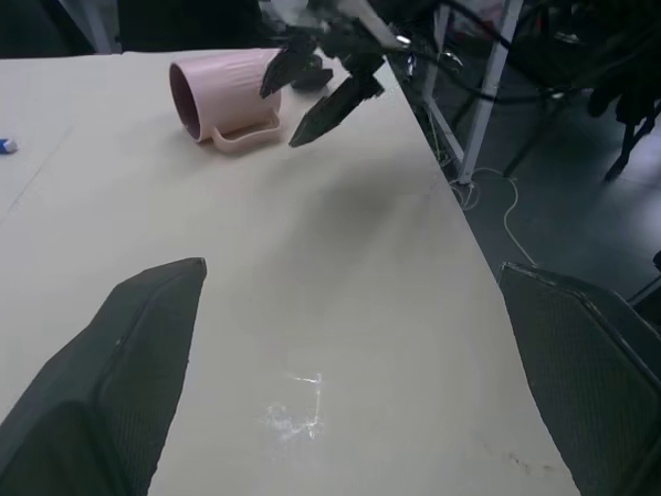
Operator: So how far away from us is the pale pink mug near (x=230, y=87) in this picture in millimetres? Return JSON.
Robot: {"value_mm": 433}
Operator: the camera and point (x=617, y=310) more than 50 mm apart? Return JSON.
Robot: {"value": true}
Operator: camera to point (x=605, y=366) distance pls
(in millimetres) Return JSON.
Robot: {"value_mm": 68}
